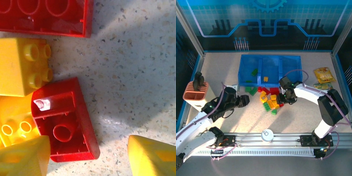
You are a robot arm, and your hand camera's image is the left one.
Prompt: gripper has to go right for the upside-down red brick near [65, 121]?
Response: No.

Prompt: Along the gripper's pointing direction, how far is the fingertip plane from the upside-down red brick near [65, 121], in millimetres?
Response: Approx. 5 mm.

